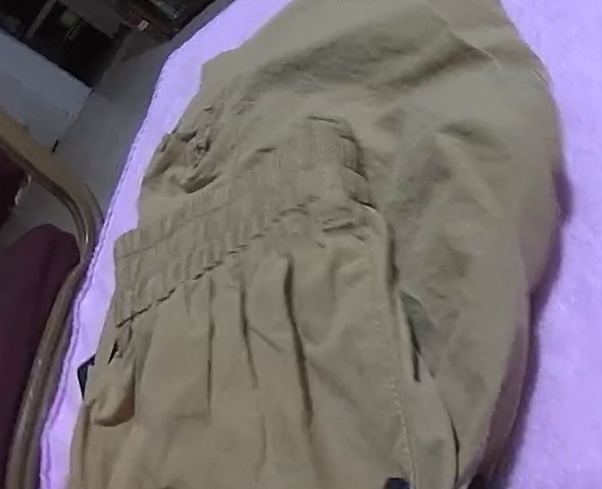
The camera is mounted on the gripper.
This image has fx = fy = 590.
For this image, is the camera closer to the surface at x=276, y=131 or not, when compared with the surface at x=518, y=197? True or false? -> False.
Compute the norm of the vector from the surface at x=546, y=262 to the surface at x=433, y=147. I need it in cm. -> Approximately 4.9 centimeters.
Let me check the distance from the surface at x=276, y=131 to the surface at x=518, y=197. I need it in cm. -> Approximately 17.1 centimeters.
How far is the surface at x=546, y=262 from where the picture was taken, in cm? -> Approximately 16.8 centimeters.
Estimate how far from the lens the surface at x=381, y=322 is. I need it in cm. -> Approximately 15.7 centimeters.
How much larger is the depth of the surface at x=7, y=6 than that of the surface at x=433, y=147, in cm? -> Approximately 338.0 centimeters.
